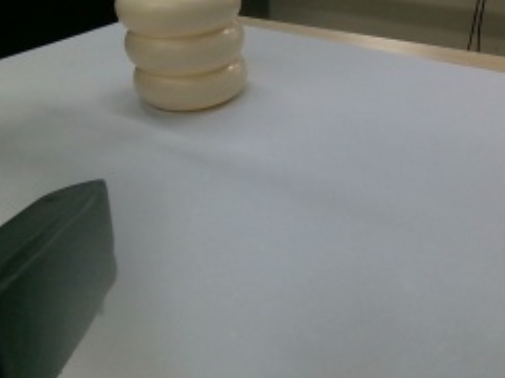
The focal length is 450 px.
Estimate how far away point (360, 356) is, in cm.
18.7
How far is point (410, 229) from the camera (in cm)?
25.0
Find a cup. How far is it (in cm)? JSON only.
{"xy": [185, 36], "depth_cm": 35.1}
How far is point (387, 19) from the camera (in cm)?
155.8
